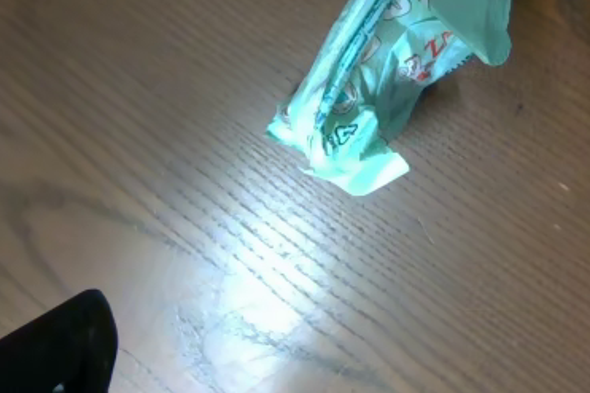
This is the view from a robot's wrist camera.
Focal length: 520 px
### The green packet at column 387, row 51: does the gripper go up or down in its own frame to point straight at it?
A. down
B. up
B.

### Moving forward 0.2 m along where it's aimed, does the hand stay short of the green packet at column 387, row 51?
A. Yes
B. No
B.

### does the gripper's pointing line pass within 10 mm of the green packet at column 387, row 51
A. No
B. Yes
A.

